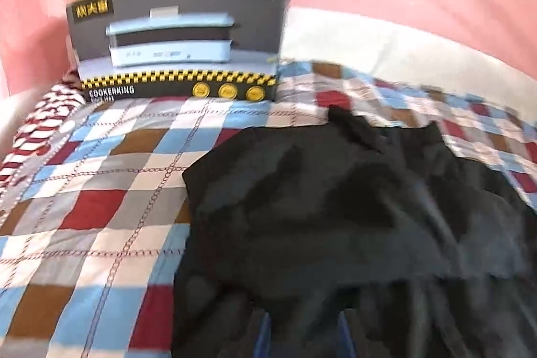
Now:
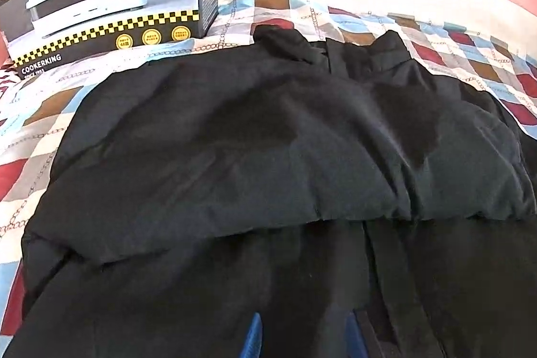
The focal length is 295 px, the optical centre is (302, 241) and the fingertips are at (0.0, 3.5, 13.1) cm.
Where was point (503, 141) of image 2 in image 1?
[512, 224]
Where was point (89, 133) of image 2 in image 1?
[227, 194]
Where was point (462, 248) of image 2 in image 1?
[481, 297]
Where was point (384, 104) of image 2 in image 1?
[436, 198]
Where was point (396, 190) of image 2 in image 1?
[446, 260]
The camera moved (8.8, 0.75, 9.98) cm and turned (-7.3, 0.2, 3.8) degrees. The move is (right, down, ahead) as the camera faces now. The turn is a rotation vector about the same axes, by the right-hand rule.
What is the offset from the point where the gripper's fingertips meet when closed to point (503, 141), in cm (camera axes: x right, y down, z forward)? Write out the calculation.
Same point in image 1: (512, 224)
Lens distortion: too large to triangulate
Estimated depth ≈ 21.2 cm
Right of the camera ≈ 18.4 cm
Down from the camera ≈ -9.1 cm
From the fingertips = (right, down, depth) − fingertips = (18.4, -9.1, 21.2) − (0.0, 3.5, 13.1) = (18.4, -12.6, 8.1) cm
Between the fingers? no
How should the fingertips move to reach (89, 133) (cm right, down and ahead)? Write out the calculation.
Same point in image 1: (227, 194)
Lens distortion: too large to triangulate
Estimated depth ≈ 17.6 cm
Right of the camera ≈ -16.8 cm
Down from the camera ≈ -8.5 cm
From the fingertips = (right, down, depth) − fingertips = (-16.8, -8.5, 17.6) − (0.0, 3.5, 13.1) = (-16.8, -12.0, 4.5) cm
Between the fingers? no
